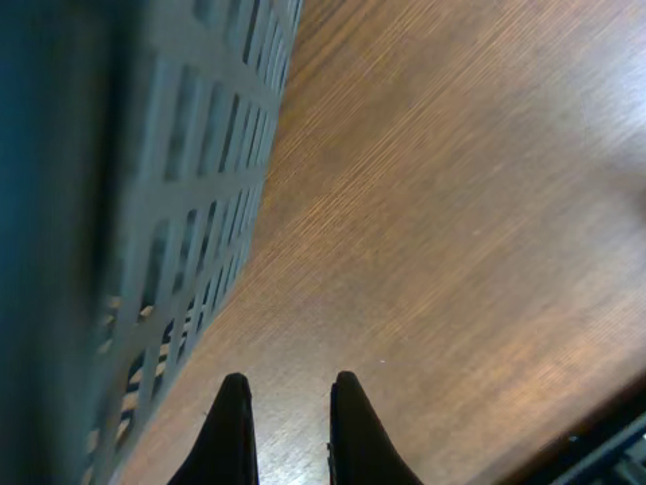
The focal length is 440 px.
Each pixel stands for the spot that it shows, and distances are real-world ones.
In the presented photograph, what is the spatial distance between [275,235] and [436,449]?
20.7 centimetres

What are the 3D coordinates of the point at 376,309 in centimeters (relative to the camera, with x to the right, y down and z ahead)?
(3.9, 4.9, 32.3)

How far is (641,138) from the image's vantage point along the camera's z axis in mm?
283

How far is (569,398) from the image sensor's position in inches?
12.57

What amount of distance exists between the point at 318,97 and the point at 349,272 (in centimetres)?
12.5

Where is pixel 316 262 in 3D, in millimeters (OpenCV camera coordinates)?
(-5, 14, 321)

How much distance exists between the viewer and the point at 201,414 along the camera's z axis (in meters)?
0.35

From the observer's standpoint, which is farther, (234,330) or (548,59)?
(234,330)

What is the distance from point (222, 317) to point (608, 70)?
315mm

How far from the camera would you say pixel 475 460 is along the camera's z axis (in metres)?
0.34

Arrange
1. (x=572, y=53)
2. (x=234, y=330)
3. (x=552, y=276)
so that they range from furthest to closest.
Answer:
(x=234, y=330) > (x=552, y=276) > (x=572, y=53)

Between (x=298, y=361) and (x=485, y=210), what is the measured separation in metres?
0.18

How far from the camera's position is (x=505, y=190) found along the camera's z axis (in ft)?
0.98

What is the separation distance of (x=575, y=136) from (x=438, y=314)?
0.15 m

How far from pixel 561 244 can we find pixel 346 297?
6.07 inches

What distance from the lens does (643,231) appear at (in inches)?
11.53

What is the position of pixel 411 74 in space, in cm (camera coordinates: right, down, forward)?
(5.9, -11.2, 29.1)

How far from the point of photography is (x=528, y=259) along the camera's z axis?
304mm

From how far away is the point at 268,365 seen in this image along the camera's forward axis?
0.34 metres

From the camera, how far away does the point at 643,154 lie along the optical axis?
11.19 inches

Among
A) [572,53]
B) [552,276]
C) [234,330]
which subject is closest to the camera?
[572,53]

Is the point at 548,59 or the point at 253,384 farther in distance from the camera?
the point at 253,384
